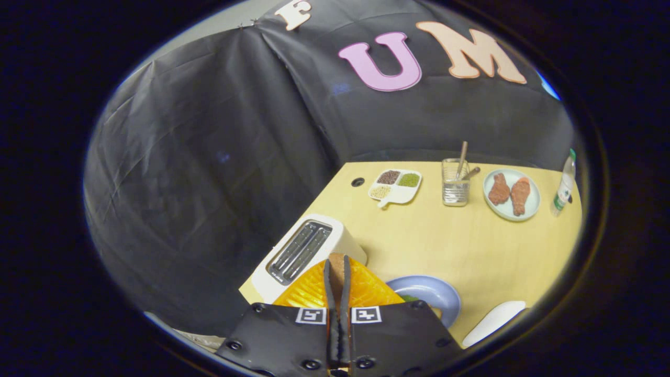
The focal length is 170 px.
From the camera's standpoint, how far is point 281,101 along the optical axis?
726mm

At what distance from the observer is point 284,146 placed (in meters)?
0.786

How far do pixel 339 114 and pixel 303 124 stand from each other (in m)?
0.202

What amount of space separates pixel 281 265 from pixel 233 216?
52.1 cm

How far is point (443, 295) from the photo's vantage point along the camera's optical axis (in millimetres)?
224

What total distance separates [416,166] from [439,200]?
0.213 metres

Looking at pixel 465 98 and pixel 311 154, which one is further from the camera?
pixel 311 154

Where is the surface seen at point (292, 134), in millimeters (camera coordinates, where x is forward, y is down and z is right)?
(800, -351, -240)

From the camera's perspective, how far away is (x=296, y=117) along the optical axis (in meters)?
0.792

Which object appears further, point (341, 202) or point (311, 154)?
point (311, 154)

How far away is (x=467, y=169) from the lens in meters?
0.355

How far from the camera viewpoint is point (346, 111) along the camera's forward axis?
0.738 m

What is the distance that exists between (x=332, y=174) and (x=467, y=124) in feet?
2.492

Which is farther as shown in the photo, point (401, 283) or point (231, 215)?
point (231, 215)

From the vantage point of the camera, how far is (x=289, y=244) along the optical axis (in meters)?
0.310

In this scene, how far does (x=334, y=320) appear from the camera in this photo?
0.063 meters

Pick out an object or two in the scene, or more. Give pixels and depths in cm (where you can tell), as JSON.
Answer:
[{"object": "clear glass", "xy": [455, 188]}, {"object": "pale plate", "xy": [512, 195]}, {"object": "white toaster", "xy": [303, 251], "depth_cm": 28.5}, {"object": "orange tray", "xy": [366, 290], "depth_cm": 9.1}, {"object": "bottle", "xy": [565, 186]}, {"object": "blue plate", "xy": [434, 293], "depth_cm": 23.8}]

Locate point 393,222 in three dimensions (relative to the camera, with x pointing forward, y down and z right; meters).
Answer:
(0.448, 0.085, 0.145)
